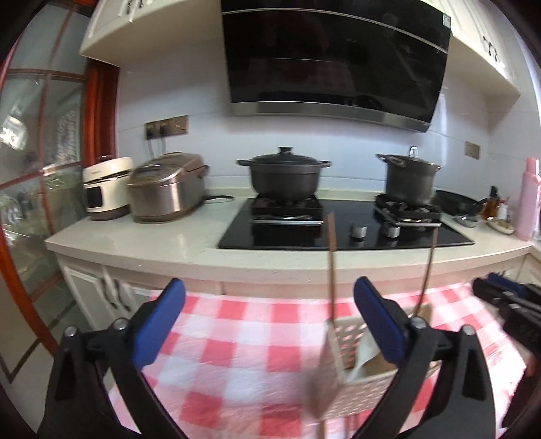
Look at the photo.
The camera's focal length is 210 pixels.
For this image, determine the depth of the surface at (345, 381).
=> 12.7 cm
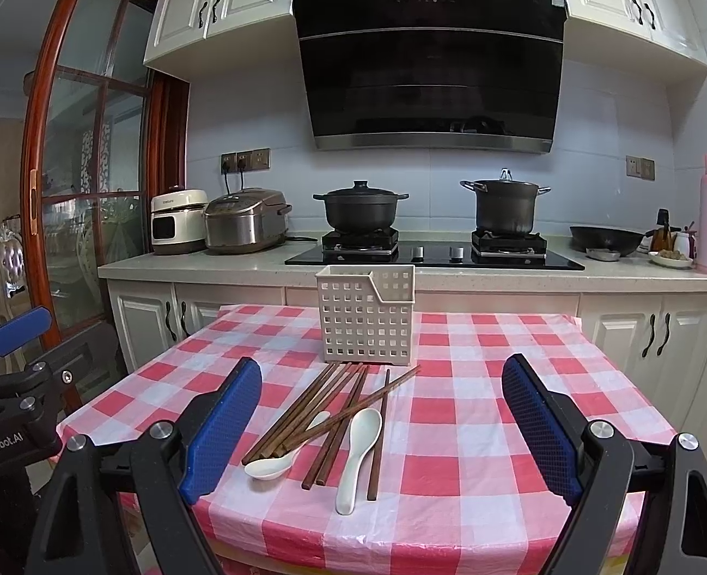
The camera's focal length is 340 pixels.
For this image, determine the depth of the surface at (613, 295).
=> 66.6 cm
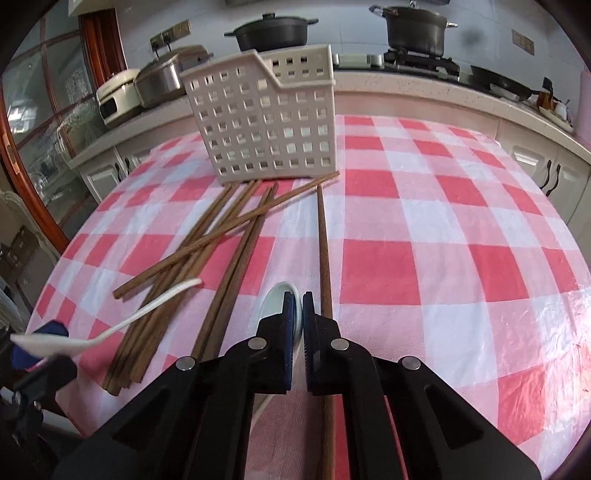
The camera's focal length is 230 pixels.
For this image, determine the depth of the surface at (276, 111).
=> 19.0 cm
